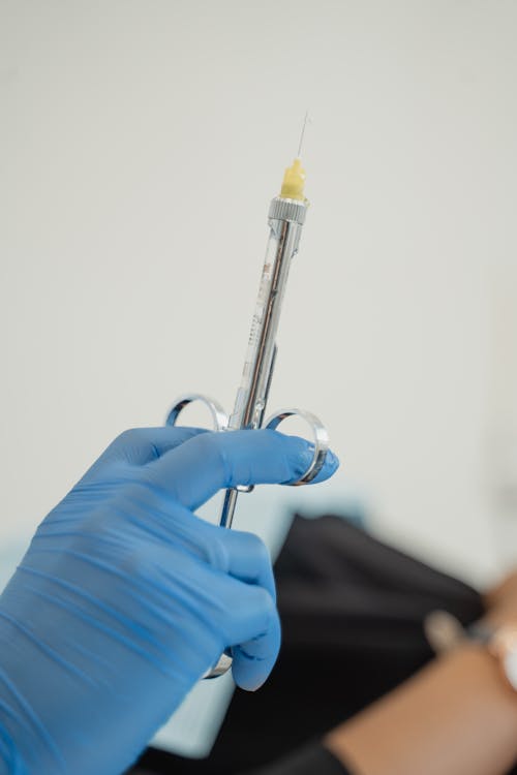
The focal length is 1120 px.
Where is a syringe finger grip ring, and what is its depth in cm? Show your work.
Pixel: (317, 440)
Endpoints: (291, 409), (320, 470)
Size in pixels = √((320 - 291)² + (470 - 409)²) = 68 px
Actual size ≈ 2.2 cm
Distance = focal length · actual size / size in pixels = 1120 · 2.2 / 68 = 36.2 cm
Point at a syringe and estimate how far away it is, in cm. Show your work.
Pixel: (266, 348)
Endpoints: (216, 675), (299, 158)
Size in pixels = √((299 - 216)² + (675 - 158)²) = 524 px
Actual size ≈ 17.1 cm
Distance = focal length · actual size / size in pixels = 1120 · 17.1 / 524 = 36.5 cm
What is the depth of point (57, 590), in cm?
34.9
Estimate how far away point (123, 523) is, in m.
0.36
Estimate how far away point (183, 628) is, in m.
0.34
